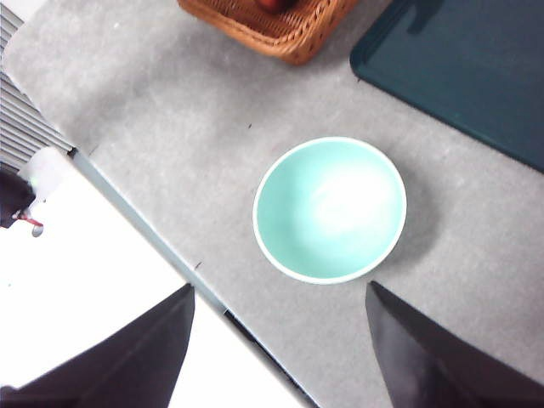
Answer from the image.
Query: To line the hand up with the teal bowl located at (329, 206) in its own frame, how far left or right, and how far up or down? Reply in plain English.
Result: The gripper should go 4.7cm right and 6.0cm down.
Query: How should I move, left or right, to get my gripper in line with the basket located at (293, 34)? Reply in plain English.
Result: Right!
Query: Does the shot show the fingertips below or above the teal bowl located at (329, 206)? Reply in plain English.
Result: In the shot, the fingertips are below the teal bowl located at (329, 206).
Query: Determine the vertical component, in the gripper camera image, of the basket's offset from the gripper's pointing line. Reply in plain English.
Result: You need 8.9cm up.
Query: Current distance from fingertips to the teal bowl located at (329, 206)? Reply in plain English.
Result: The fingertips are 24.0cm from the teal bowl.
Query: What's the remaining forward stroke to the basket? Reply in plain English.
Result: Close to 28.6cm.
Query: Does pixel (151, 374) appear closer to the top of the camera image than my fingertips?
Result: No.
